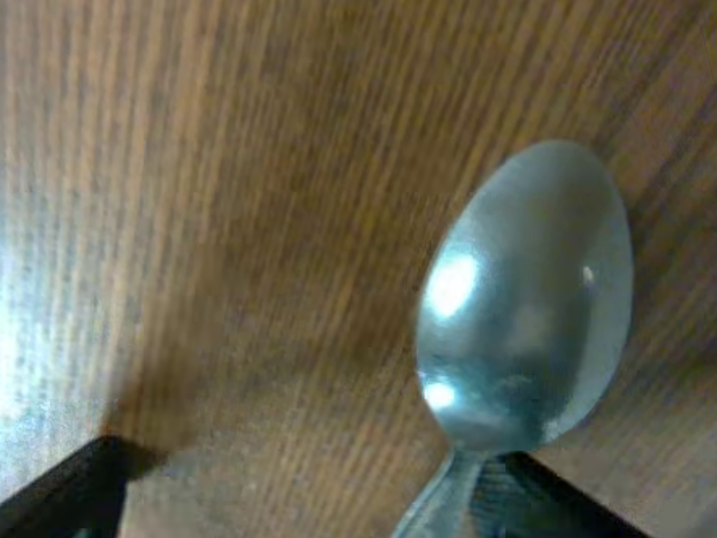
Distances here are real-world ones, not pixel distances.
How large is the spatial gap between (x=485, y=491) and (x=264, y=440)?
0.129ft

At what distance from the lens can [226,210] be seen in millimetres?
74

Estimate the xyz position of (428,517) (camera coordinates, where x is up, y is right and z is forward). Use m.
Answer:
(-0.050, 0.014, 0.107)

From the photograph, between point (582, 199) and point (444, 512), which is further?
point (444, 512)

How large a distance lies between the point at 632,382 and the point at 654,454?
22 mm

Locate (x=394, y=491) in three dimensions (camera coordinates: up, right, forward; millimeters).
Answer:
(-45, 7, 105)

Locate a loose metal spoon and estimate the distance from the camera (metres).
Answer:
(528, 341), 0.080 metres

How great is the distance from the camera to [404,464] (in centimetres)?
10.2

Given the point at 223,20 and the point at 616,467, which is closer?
the point at 223,20

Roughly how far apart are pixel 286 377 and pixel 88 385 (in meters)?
0.03

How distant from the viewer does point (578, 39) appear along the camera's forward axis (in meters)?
0.07

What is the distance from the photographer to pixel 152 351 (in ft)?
0.27

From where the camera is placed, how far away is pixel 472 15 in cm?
6.7

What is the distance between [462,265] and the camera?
0.08 meters

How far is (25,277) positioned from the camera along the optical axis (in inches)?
2.89

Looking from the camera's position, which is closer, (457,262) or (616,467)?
(457,262)

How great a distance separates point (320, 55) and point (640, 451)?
0.10 m

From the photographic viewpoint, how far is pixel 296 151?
7.1cm
